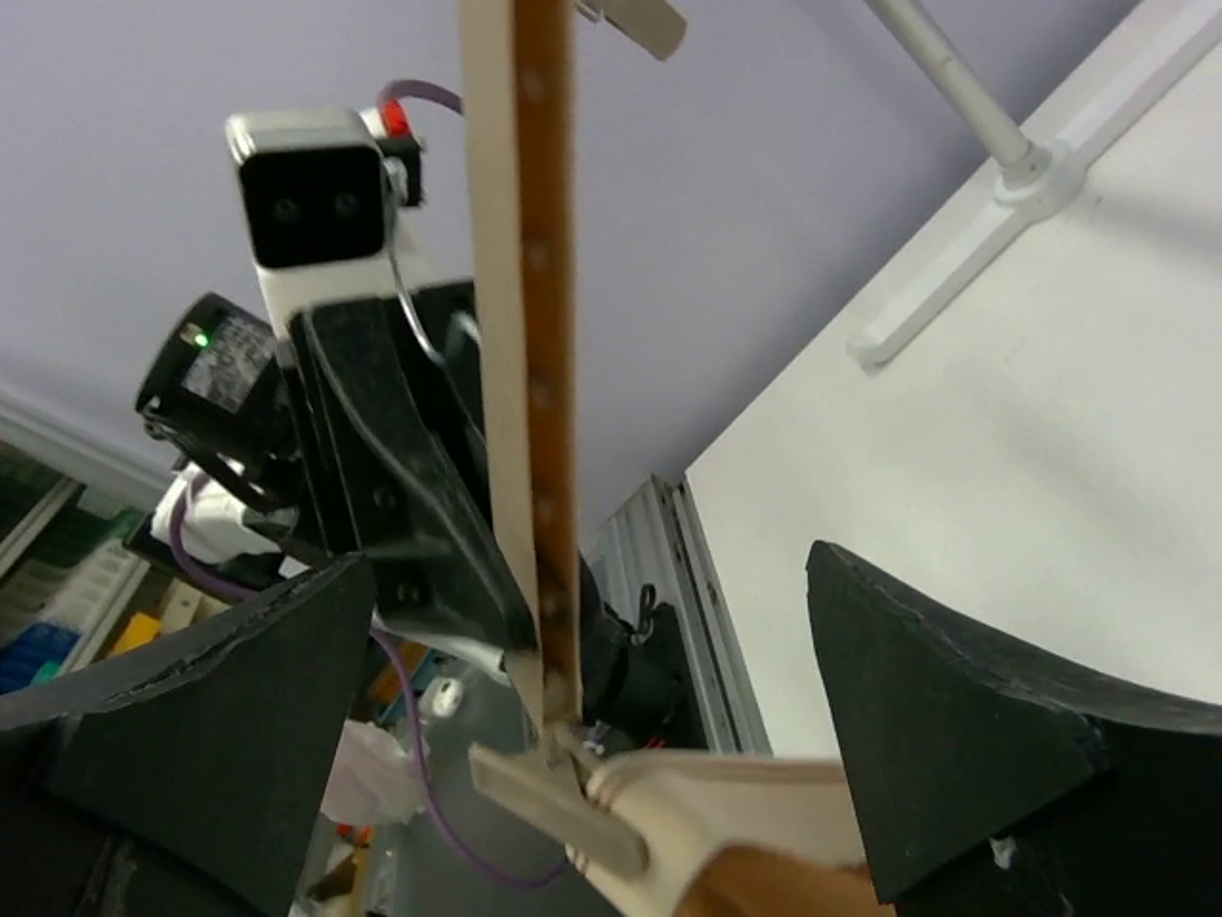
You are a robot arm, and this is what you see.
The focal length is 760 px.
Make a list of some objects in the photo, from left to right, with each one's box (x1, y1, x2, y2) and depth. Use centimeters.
1. blue plastic object: [0, 623, 80, 695]; 198.4 cm
2. white metal stand: [848, 0, 1222, 367]; 55.1 cm

